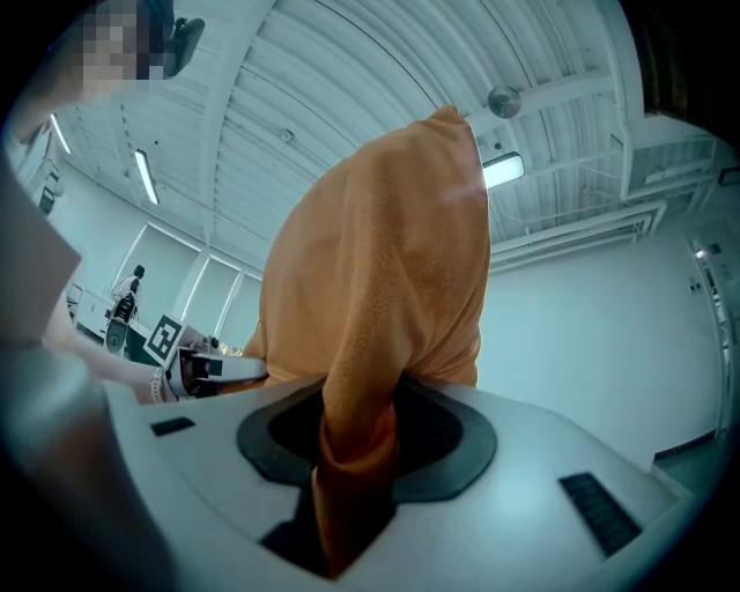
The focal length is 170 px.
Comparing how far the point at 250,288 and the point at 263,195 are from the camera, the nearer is the point at 263,195.
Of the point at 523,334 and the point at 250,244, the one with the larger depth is the point at 250,244.
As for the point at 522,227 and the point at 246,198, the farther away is the point at 246,198.
